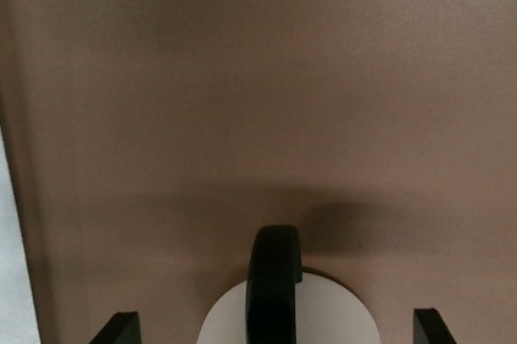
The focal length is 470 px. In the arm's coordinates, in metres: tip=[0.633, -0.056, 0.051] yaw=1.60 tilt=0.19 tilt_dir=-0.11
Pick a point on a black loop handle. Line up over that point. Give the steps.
Black loop handle: pixel (274, 299)
Where the gripper would land: (277, 317)
Gap right in the image ≈ -0.001 m
Gap up in the image ≈ 0.011 m
Image right, in the arm's axes = (cos(yaw), sin(yaw)) = (cos(1.60), sin(1.60)) = (-0.029, 1.000)
Image up, in the arm's axes = (-sin(yaw), cos(yaw)) = (-1.000, -0.029)
Move = gap right * image right + gap up * image up = -0.001 * (-0.029, 1.000) + 0.011 * (-1.000, -0.029) = (-0.011, -0.001) m
New position = tip + move = (0.633, -0.056) + (-0.011, -0.001) = (0.622, -0.057) m
Length of the move = sqrt((-0.011)^2 + (-0.001)^2) = 0.011 m
Lined up to begin with (within 0.02 m)? 0.011 < 0.02, so yes
